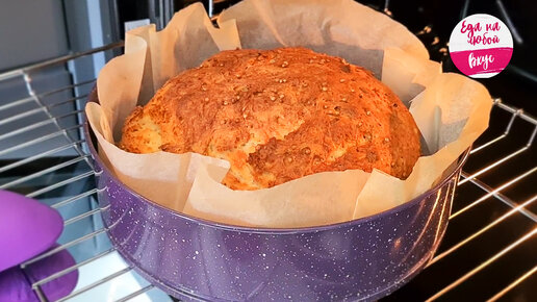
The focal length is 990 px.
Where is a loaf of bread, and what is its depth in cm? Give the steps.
Position in the image: (278, 117)
Opposite edges: (134, 110), (415, 125)
Size in the image = sqrt((415 - 134)^2 + (125 - 110)^2) = 281 px
Actual size ≈ 19.0 cm
Distance from the camera = focal length * actual size / size in the image = 990 * 19.0 / 281 = 66.9 cm
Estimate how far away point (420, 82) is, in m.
0.732
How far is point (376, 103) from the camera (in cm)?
68.1
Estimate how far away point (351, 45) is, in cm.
77.2
